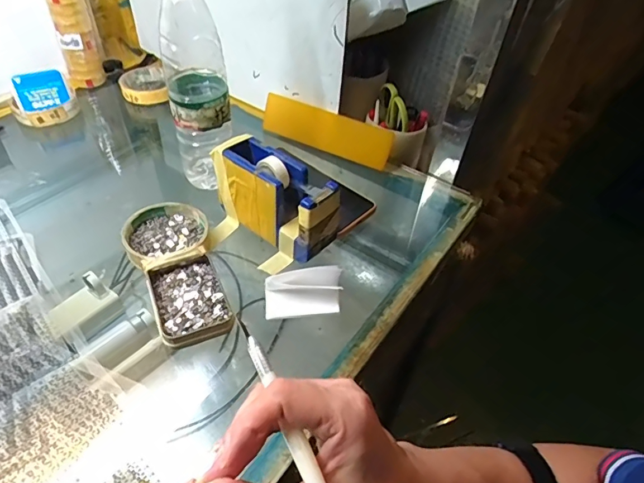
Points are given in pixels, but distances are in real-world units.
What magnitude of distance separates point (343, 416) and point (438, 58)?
503 millimetres

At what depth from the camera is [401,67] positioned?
2.069 feet

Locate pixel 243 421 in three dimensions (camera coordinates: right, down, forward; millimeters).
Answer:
(-38, 87, 209)

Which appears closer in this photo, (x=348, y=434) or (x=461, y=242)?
(x=348, y=434)

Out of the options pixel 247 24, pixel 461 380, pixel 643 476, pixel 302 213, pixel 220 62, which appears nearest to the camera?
pixel 643 476

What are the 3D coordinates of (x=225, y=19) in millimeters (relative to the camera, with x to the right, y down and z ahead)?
(-134, -308, 628)

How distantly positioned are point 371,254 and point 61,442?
19.58 inches

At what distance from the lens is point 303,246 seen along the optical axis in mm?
430

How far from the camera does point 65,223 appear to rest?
714 mm

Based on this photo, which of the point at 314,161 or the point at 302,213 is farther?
the point at 314,161

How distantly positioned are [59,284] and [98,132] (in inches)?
11.12

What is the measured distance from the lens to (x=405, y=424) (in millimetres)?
1143

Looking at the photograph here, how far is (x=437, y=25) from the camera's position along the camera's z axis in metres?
0.565

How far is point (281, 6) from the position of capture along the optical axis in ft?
1.833

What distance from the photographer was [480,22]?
1.517 ft

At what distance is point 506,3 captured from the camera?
427 millimetres

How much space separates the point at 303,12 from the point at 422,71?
17.9cm

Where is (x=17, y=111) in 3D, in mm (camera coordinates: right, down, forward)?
(-414, -175, 608)

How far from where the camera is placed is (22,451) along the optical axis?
0.294 metres

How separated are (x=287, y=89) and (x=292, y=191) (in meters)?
0.246

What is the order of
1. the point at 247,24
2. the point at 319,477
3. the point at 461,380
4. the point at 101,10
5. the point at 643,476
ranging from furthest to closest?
1. the point at 461,380
2. the point at 101,10
3. the point at 247,24
4. the point at 643,476
5. the point at 319,477

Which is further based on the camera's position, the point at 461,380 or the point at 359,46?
the point at 461,380

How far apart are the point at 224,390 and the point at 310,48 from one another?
1.454 ft
